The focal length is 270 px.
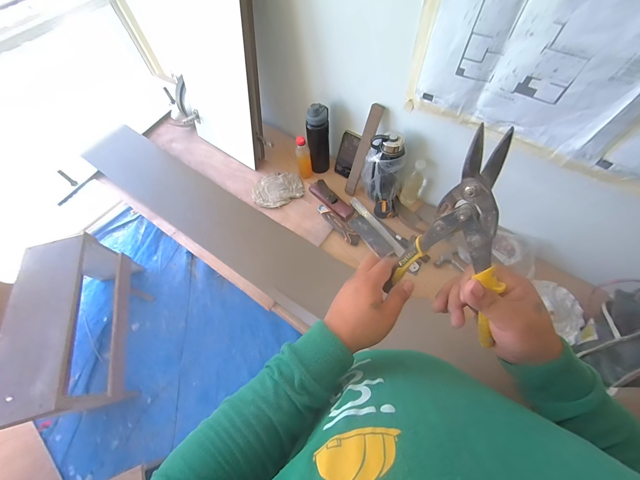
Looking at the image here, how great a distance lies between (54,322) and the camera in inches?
40.18

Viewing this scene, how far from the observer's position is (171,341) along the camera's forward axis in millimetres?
1380

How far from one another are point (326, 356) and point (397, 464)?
13.6 centimetres

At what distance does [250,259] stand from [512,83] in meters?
0.822

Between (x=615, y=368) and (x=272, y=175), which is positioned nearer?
(x=615, y=368)

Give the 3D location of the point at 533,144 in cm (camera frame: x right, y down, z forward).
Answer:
(47.9, -21.4, 60.4)

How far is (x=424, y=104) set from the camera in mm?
683

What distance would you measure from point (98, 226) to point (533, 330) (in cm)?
210.6

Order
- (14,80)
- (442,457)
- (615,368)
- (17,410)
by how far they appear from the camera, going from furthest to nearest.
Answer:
(14,80)
(17,410)
(615,368)
(442,457)

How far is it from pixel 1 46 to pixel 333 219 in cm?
172.9

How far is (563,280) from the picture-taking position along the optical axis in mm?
797

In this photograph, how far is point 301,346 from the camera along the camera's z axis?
1.029ft

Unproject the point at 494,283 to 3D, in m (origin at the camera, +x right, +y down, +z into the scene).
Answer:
(0.179, 0.045, 0.276)

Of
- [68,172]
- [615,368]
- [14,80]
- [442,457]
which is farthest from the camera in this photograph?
[68,172]

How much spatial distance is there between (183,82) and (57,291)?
0.962 meters

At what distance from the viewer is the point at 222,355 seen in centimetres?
135.7

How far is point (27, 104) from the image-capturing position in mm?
1339

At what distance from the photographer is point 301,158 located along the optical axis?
97.9 cm

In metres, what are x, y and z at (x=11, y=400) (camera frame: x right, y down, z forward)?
(-1.046, 0.543, 0.912)

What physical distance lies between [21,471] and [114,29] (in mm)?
2091

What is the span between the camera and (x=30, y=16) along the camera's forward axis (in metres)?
1.222

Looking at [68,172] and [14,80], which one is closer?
[14,80]
